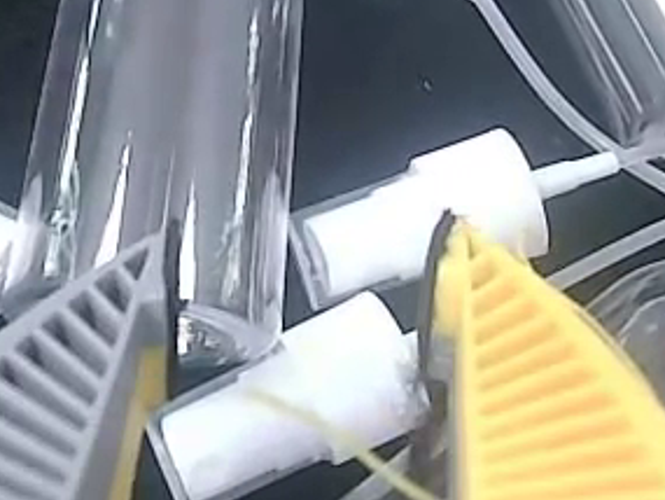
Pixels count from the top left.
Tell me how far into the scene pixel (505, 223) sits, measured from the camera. 18.7 cm
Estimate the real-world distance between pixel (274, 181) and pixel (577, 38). 7.3 cm
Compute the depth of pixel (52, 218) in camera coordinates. 17.3 cm
